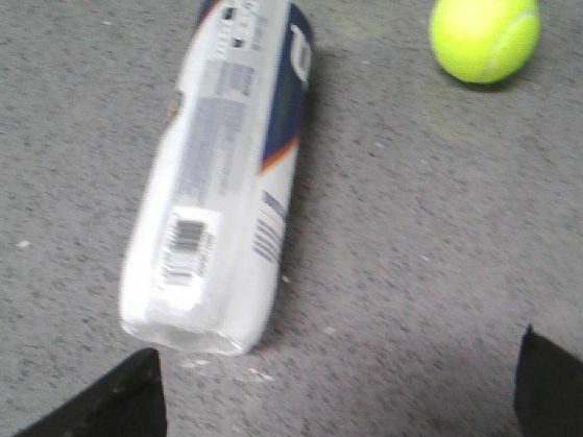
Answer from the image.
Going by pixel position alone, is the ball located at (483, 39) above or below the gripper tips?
above

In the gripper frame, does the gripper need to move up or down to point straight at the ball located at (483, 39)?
up

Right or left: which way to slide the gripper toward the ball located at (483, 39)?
right

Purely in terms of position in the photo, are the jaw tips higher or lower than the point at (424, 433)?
higher

